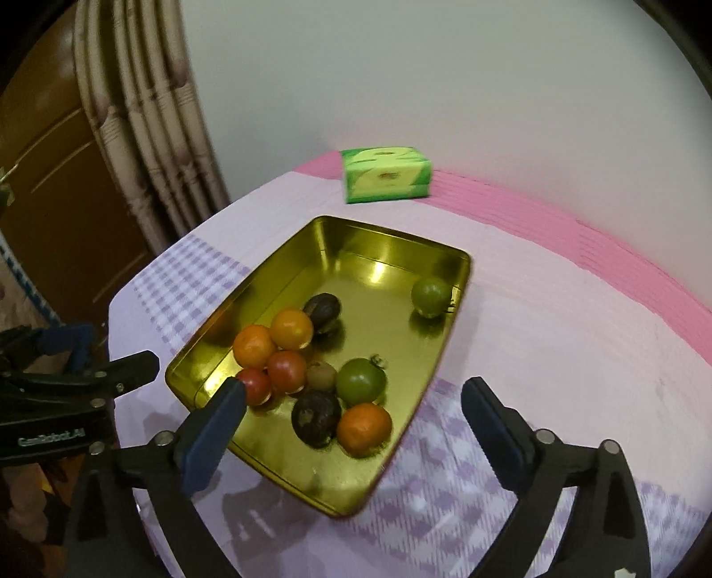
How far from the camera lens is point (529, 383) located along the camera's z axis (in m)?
0.194

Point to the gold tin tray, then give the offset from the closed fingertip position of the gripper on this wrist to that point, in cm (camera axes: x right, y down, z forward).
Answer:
(267, 285), offset (-8.8, -5.2, 13.2)

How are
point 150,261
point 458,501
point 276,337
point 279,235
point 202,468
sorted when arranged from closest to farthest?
1. point 202,468
2. point 458,501
3. point 276,337
4. point 279,235
5. point 150,261

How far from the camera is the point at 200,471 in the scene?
6.2 centimetres

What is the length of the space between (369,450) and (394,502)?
0.046 m

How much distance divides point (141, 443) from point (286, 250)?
9.69 inches

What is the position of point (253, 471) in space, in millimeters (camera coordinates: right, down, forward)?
(-77, 128, 166)

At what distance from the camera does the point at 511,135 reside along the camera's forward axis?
345 mm

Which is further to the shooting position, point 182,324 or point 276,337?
point 182,324

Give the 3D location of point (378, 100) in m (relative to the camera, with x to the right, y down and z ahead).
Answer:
(0.045, -0.400, 0.441)

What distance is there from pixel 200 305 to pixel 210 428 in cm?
25.4

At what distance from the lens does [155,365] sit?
4.96 inches

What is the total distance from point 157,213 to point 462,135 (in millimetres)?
1078

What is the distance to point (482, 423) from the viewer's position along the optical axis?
8.5 centimetres

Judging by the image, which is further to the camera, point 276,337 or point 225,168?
point 225,168

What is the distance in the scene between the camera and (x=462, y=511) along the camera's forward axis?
13.6 cm

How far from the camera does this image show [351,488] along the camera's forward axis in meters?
0.157

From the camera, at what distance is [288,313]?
208 millimetres
